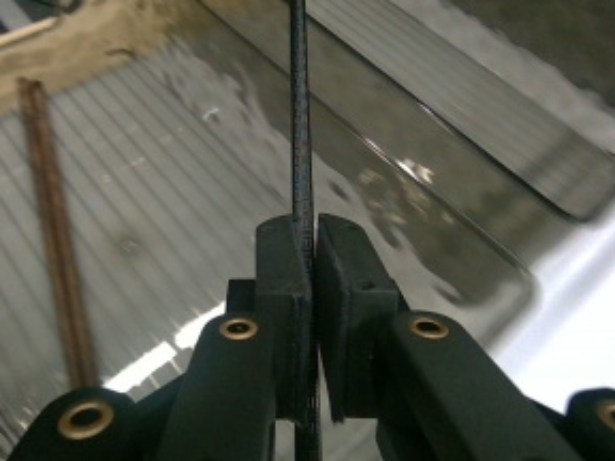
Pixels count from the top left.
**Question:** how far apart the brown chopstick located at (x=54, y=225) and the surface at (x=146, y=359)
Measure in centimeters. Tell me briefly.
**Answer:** Approximately 8.1 centimeters.

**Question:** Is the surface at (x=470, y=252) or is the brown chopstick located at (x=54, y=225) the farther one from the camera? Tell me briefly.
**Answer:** The brown chopstick located at (x=54, y=225) sits farther back.

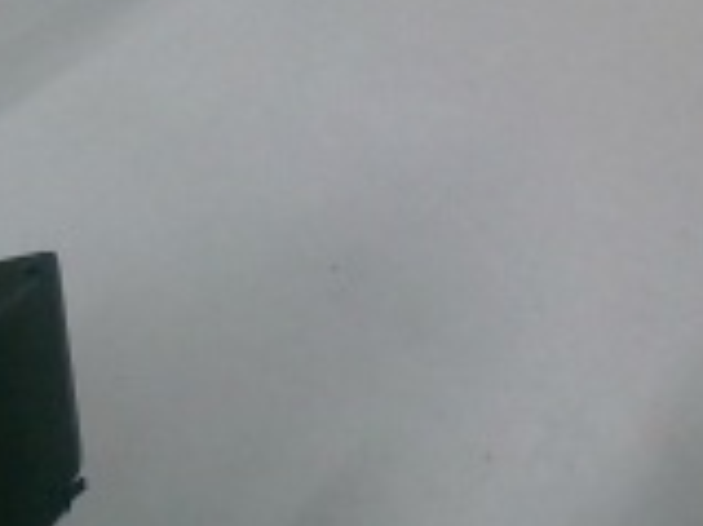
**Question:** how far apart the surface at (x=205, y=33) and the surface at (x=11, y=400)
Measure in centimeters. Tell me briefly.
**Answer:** Approximately 12.2 centimeters.

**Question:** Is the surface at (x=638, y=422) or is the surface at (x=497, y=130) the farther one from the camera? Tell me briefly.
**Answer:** The surface at (x=497, y=130) sits farther back.

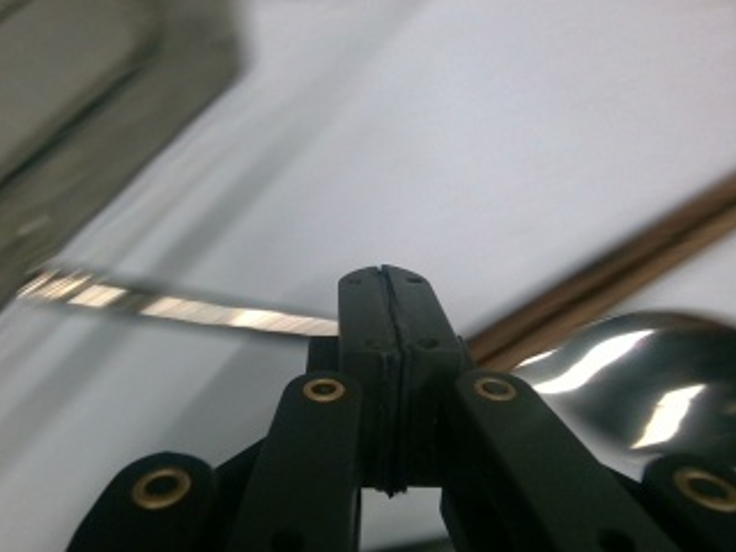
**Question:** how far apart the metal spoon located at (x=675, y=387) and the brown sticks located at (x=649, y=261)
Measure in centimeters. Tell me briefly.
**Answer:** Approximately 4.1 centimeters.

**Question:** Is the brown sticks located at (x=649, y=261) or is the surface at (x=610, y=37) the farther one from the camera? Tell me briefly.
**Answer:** The surface at (x=610, y=37) sits farther back.

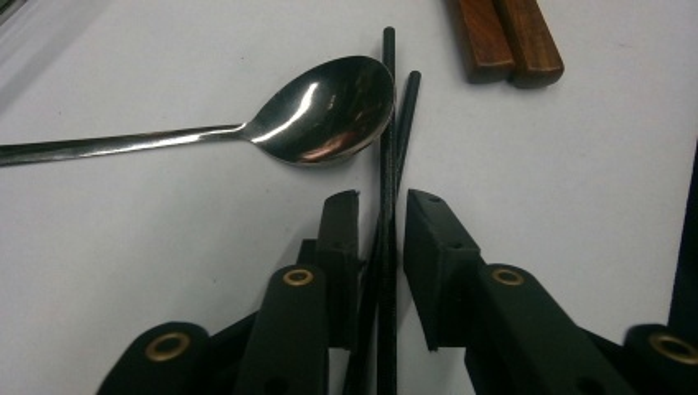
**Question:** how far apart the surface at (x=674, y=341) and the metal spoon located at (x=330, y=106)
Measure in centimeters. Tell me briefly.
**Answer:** Approximately 8.9 centimeters.

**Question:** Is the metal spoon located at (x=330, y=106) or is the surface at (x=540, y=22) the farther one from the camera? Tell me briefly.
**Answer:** The surface at (x=540, y=22) sits farther back.

